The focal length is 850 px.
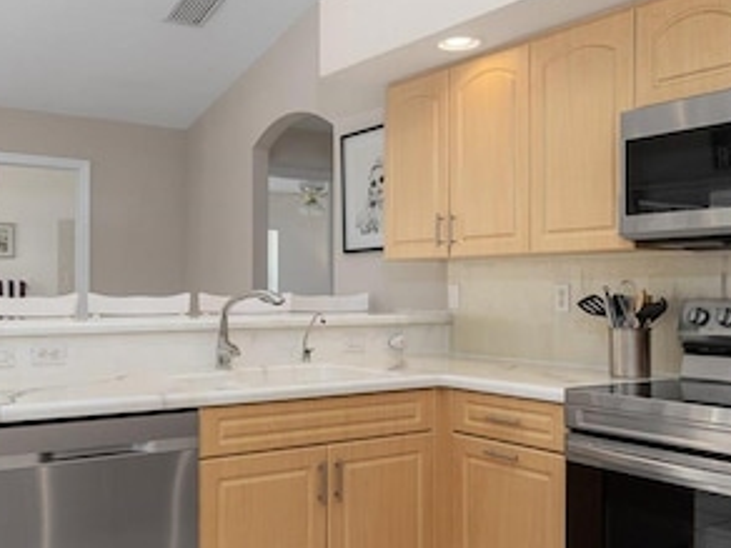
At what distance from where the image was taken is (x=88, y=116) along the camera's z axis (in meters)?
5.89

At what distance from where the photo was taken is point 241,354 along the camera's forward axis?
128 inches

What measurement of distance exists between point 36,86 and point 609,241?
3.99 m

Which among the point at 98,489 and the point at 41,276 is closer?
the point at 98,489

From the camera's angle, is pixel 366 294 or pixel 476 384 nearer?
pixel 476 384

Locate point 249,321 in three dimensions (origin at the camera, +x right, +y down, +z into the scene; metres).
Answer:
(-0.46, 0.19, 3.26)

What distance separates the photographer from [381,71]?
3577mm

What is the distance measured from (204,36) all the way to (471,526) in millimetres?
3480

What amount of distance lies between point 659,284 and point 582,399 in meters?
0.77

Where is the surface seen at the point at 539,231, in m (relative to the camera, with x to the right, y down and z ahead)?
(0.61, -0.14, 3.09)

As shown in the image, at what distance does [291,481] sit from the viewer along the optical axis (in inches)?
101

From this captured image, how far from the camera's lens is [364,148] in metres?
4.69

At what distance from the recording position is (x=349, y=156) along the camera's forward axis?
188 inches

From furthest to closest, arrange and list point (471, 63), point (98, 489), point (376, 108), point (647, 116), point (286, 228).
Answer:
point (286, 228), point (376, 108), point (471, 63), point (647, 116), point (98, 489)

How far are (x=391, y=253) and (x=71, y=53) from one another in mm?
2626

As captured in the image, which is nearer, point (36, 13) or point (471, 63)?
point (471, 63)

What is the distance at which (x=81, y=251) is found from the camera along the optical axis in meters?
5.88

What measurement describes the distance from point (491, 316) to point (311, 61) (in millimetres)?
2097

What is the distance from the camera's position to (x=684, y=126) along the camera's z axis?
2608 mm

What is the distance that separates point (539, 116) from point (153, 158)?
3.81 meters

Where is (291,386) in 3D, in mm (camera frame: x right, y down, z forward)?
(-232, 349, 2586)

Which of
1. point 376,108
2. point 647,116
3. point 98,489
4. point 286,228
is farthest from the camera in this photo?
point 286,228

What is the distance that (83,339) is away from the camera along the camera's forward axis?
2809 millimetres
